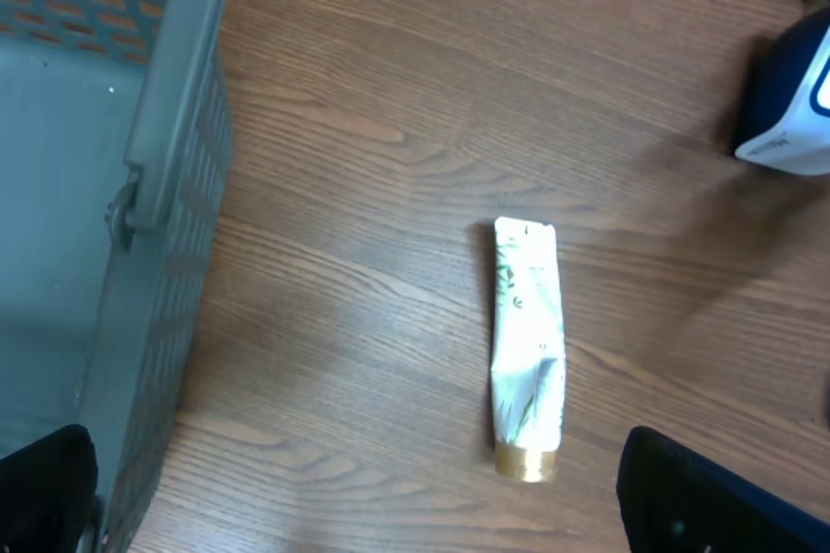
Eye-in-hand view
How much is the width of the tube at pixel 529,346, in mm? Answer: 60 mm
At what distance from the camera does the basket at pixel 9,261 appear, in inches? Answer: 15.8 in
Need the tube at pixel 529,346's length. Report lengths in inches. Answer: 8.3 in
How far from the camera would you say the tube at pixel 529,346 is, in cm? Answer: 40.2 cm
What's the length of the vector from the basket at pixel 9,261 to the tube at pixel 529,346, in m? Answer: 0.425 m
